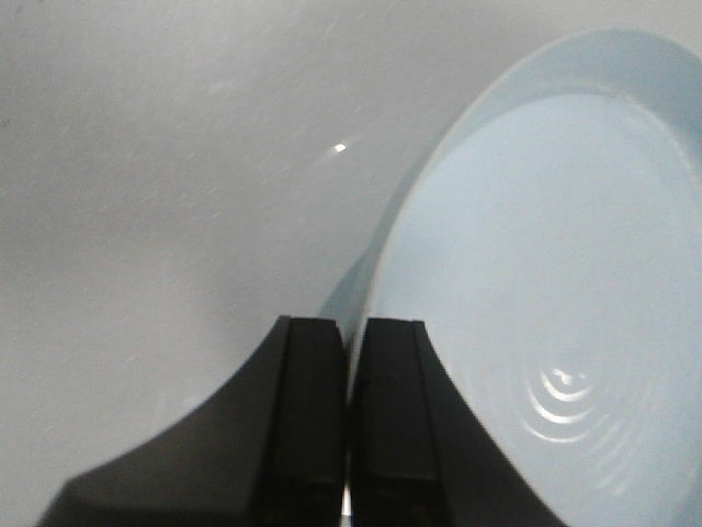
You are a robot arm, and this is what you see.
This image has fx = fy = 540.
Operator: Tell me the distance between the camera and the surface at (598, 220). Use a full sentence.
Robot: The surface at (598, 220) lies at roughly 17.1 centimeters from the camera.
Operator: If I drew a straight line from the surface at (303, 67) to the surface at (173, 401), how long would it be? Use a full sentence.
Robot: From the surface at (303, 67) to the surface at (173, 401) it is 11.7 centimeters.
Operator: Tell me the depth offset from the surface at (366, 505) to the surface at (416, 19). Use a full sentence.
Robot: Relative to the surface at (366, 505), the surface at (416, 19) is further back by 11.8 centimeters.
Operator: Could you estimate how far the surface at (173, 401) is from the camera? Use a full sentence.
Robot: The camera is separated from the surface at (173, 401) by 17.3 centimeters.
